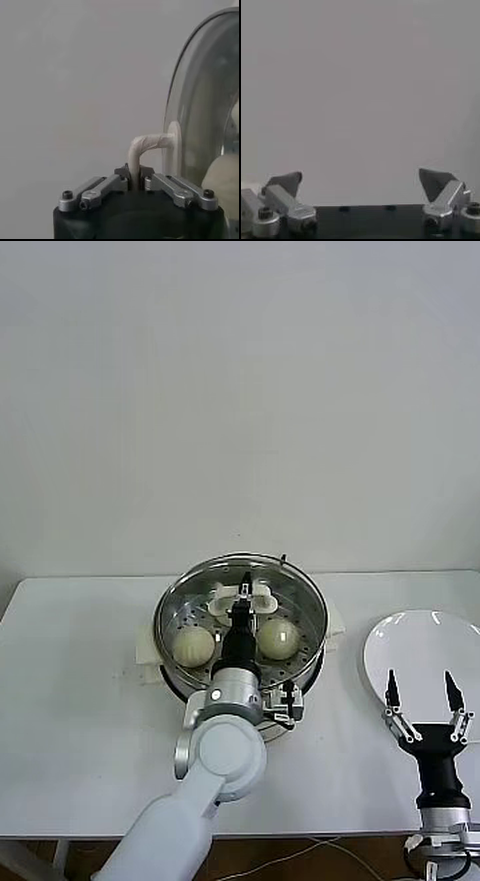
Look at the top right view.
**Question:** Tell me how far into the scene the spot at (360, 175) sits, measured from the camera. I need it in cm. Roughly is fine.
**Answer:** 62

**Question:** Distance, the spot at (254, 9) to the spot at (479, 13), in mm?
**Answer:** 458

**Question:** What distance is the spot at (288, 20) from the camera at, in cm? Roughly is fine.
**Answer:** 63

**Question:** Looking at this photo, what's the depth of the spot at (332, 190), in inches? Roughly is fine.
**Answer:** 24

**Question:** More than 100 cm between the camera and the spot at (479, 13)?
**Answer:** No

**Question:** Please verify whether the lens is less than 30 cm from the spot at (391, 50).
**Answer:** No

